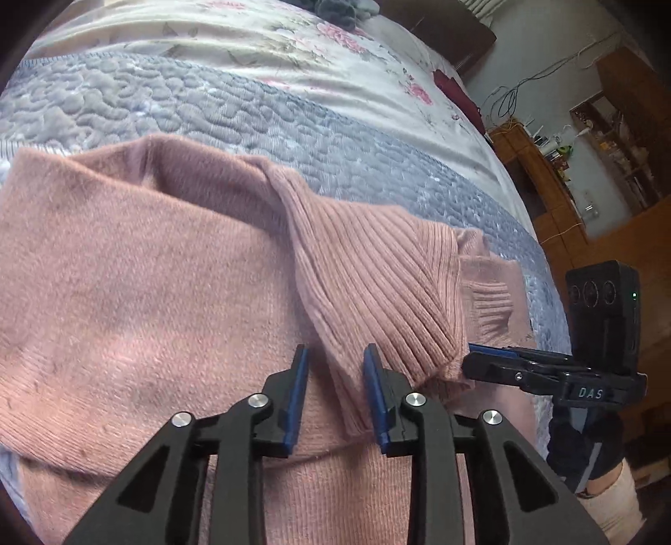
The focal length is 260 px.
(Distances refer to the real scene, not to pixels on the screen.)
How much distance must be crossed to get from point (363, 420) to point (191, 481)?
0.296 feet

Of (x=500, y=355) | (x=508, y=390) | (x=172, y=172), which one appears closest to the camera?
(x=172, y=172)

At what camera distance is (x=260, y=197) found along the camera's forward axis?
0.495 ft

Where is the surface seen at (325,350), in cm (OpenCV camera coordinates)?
(-0.5, 3.2, 12.1)

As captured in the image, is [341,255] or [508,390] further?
[508,390]

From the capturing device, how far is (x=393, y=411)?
0.076m

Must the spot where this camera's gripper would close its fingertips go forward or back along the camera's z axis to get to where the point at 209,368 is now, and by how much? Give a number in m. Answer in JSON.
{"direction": "back", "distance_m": 0.033}

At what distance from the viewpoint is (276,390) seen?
0.086 metres

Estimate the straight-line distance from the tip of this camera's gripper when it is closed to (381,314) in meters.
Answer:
0.032

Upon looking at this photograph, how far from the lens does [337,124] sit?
259 mm

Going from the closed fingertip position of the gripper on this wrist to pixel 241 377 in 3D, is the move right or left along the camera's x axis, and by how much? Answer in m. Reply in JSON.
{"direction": "left", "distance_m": 0.042}

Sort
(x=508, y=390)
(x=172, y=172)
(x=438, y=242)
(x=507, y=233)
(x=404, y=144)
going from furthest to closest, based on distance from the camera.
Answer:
(x=507, y=233) → (x=404, y=144) → (x=508, y=390) → (x=438, y=242) → (x=172, y=172)

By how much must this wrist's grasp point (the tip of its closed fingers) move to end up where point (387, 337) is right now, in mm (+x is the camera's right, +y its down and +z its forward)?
(28, -7, 1)

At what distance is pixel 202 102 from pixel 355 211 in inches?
6.58

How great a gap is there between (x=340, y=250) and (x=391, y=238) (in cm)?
4.3

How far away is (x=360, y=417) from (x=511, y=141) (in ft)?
7.441

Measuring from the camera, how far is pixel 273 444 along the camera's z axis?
62mm

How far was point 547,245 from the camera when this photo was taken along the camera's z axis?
1.241 m

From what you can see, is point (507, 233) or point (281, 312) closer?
point (281, 312)

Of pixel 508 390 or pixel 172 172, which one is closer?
pixel 172 172

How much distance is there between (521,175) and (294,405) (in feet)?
7.035

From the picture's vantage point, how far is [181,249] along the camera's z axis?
4.23 inches

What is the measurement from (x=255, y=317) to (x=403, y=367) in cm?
8.1

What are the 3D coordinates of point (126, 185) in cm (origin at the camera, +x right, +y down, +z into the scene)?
(-10.8, -5.2, 9.3)

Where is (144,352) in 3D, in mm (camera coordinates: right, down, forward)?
(-78, 28, 82)

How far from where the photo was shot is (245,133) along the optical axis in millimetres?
183

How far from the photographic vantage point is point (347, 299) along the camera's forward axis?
13.4 centimetres
